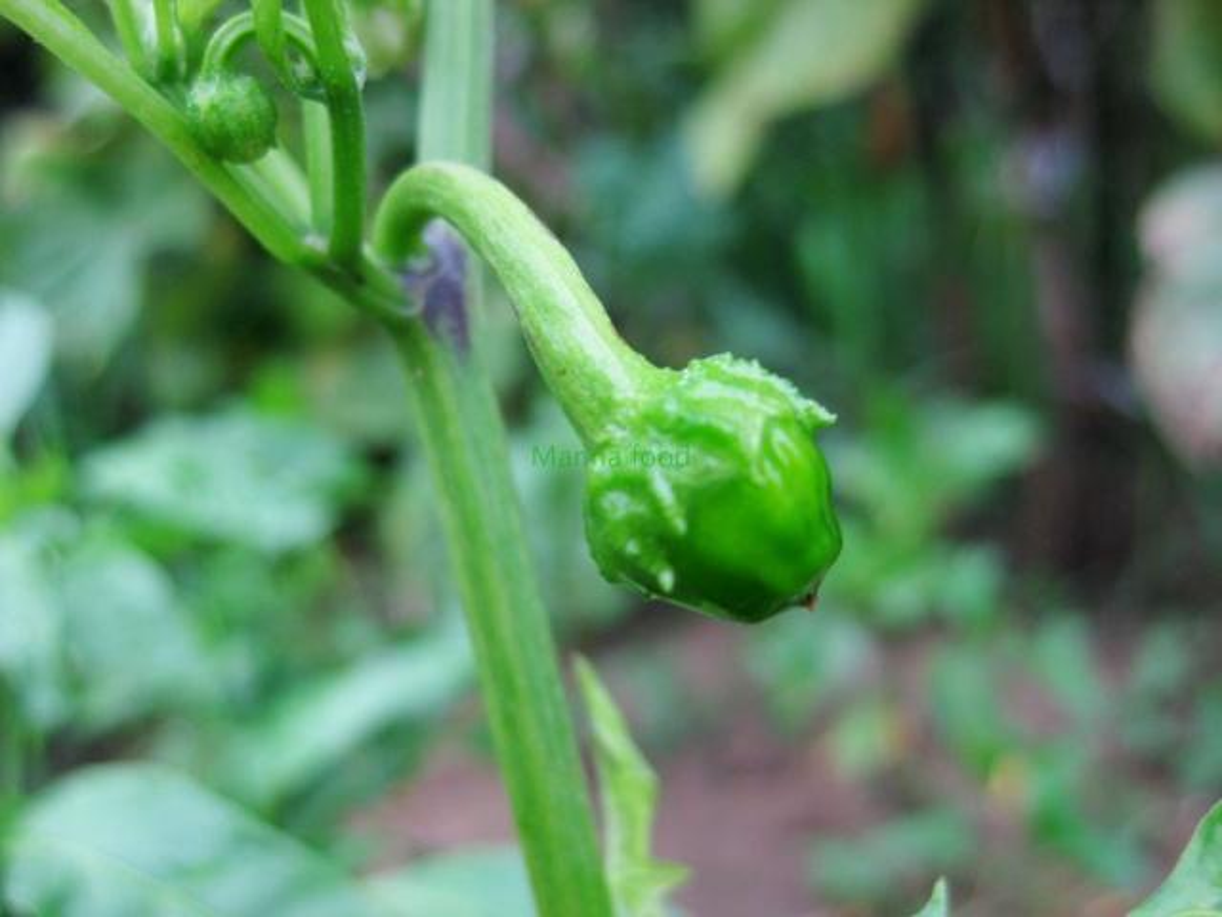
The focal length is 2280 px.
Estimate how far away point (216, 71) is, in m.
0.12
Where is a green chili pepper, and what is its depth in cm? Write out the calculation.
Position in the image: (650, 426)
Endpoints: (417, 167), (810, 598)
Span in pixels = √((810 − 417)² + (598 − 167)²) = 583 px
Real span ≈ 2.7 cm
Depth = focal length × real span / span in pixels = 2280 × 2.7 / 583 = 10.6 cm
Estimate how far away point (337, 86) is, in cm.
11.2
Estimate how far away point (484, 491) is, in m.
0.12
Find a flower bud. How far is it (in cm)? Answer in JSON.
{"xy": [231, 117], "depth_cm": 11.4}
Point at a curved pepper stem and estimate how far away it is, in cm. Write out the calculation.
Position in the image: (531, 289)
Endpoints: (413, 170), (634, 404)
Span in pixels = √((634 − 413)² + (404 − 170)²) = 322 px
Real span ≈ 1.5 cm
Depth = focal length × real span / span in pixels = 2280 × 1.5 / 322 = 10.6 cm
